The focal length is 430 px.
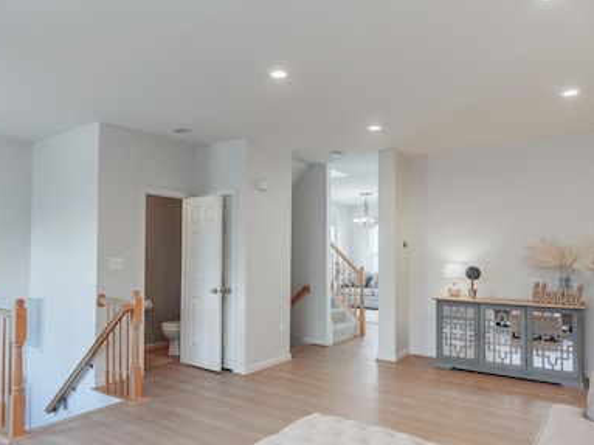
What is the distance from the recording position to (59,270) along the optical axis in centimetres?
485

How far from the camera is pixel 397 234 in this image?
5416 mm

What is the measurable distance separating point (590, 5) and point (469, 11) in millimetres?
614

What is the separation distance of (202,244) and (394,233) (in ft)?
7.79

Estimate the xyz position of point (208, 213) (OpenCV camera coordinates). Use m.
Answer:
(-1.04, -0.10, 5.03)

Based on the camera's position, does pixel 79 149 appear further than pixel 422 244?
No

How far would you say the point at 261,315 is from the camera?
501 cm

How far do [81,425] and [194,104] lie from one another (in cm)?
281

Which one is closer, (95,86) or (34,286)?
(95,86)

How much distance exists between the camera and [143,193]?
4.85 metres

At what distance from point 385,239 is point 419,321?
124 cm

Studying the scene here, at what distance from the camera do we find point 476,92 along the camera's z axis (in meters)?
3.47

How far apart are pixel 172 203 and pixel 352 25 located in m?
5.21

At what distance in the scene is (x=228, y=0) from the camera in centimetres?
229

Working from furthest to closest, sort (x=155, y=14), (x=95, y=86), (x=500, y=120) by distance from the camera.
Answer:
(x=500, y=120) > (x=95, y=86) > (x=155, y=14)

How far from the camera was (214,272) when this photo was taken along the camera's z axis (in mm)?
4934

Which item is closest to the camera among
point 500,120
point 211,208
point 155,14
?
point 155,14

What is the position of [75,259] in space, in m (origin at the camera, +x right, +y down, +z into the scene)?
(-2.40, 0.41, 4.65)

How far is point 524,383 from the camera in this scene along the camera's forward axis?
438 centimetres

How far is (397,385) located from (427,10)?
346cm

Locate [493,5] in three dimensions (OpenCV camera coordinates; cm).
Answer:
(103, -113, 229)

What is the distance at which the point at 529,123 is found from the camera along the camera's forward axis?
437 cm
